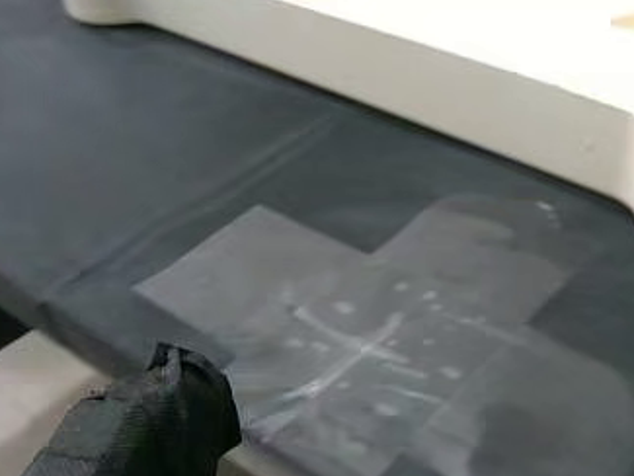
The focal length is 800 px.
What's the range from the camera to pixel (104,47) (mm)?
roughly 429 mm
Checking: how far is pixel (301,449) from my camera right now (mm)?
roughly 217 mm
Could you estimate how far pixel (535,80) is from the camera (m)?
roughly 0.280 m
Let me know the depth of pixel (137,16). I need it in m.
roughly 0.451 m
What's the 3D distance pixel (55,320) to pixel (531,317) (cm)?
roughly 16.2 cm
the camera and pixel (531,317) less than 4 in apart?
no
